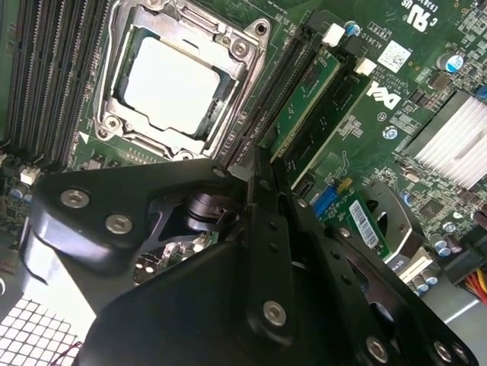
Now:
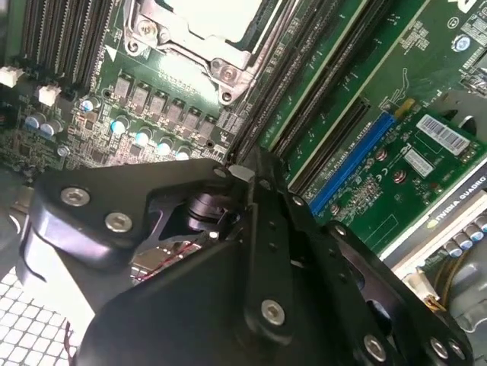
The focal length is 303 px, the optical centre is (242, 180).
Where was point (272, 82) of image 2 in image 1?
[227, 162]
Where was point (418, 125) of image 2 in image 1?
[350, 208]
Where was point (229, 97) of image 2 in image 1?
hidden
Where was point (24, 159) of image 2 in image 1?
[11, 220]
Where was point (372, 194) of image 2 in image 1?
hidden
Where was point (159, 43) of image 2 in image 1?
[124, 132]
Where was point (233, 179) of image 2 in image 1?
on the gripper
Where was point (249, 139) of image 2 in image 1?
hidden
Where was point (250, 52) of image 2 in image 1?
[204, 140]
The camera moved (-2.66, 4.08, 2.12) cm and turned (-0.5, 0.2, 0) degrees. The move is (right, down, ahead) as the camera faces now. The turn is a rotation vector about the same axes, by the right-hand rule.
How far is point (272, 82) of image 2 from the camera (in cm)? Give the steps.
Match in image 1: (227, 162)
Lens distortion: small
Corrected for the turn = (227, 162) rotated by (0.5, -0.2, 0) degrees = (226, 159)
Disparity in y = 159 − 82 = 77 px
Pixels from centre = 159 − 180 = -21 px
Depth = (focal length × move down − pixels from centre × move ahead) ÷ disparity = (303 × 4.08 − (-21) × 2.12) ÷ 77 = (1236.24 − (-44.52)) ÷ 77 = 1280.76 ÷ 77 = 16.6 cm
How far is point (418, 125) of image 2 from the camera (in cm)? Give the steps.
Match in image 1: (350, 208)
Lens distortion: small
Corrected for the turn = (350, 208) rotated by (0.5, -0.2, 0) degrees = (349, 205)
Disparity in y = 205 − 125 = 80 px
Pixels from centre = 205 − 180 = 25 px
Depth = (focal length × move down − pixels from centre × move ahead) ÷ disparity = (303 × 4.08 − 25 × 2.12) ÷ 80 = (1236.24 − 53) ÷ 80 = 1183.24 ÷ 80 = 14.8 cm
